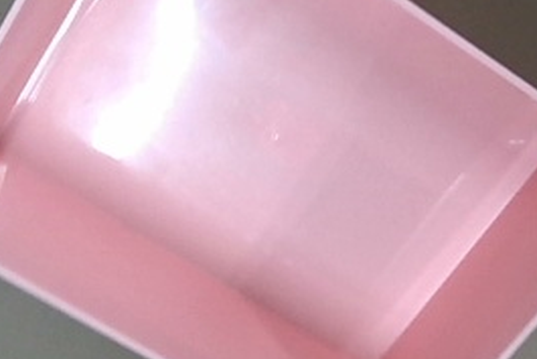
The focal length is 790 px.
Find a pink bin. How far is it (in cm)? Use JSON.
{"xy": [256, 130], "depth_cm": 49.8}
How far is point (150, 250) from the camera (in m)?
0.509
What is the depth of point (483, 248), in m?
0.513
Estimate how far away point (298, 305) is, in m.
0.536
